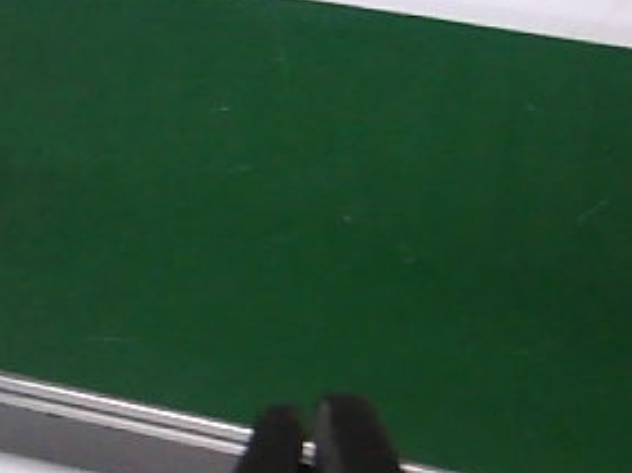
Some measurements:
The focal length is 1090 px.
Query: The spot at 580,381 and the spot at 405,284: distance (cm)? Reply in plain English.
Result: In the real scene, the spot at 580,381 and the spot at 405,284 are separated by 5.3 centimeters, point to point.
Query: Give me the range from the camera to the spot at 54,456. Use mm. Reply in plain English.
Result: The estimated depth of the spot at 54,456 from the camera is 347 millimeters.
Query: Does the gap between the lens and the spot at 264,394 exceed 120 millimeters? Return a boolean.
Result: True
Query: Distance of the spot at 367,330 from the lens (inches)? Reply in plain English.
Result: The spot at 367,330 lies at roughly 11.7 inches from the camera.
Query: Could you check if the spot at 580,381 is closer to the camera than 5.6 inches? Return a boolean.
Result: False
